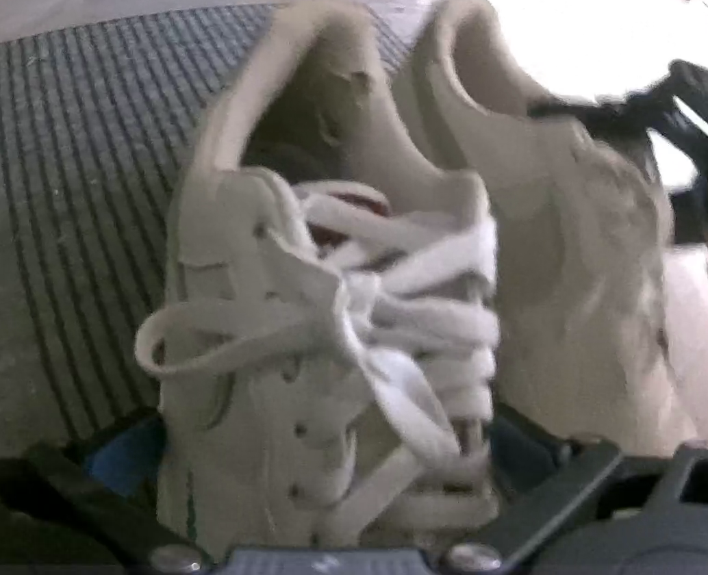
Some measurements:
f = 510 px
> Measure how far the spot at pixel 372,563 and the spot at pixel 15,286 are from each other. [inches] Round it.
It's about 7 inches.
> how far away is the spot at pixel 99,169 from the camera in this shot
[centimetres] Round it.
About 22 centimetres from the camera.
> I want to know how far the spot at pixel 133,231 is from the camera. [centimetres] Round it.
Roughly 20 centimetres.
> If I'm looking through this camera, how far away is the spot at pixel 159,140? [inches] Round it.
Its depth is about 9 inches.
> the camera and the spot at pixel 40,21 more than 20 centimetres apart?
yes
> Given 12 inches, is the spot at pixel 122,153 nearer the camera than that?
yes
